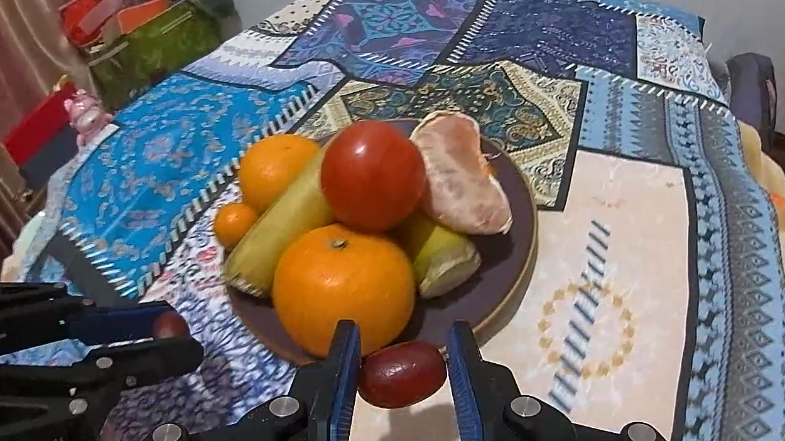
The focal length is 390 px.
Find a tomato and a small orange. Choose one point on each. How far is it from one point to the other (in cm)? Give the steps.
Tomato: at (373, 168), depth: about 15.7 cm
Small orange: at (335, 273), depth: about 16.0 cm
Gap in the image plane: about 4.6 cm
Depth gap = 16.0 - 15.7 = 0.3 cm
Straight-line distance = sqrt(gap in the image plane^2 + depth gap^2) = sqrt(4.6^2 + 0.3^2) = 4.6 cm
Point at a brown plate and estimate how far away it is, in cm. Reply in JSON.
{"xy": [485, 301], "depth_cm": 18.6}
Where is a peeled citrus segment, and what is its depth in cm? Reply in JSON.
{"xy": [465, 196], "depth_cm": 18.1}
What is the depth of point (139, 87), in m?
1.166
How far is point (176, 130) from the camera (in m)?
0.341
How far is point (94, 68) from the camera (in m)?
1.111
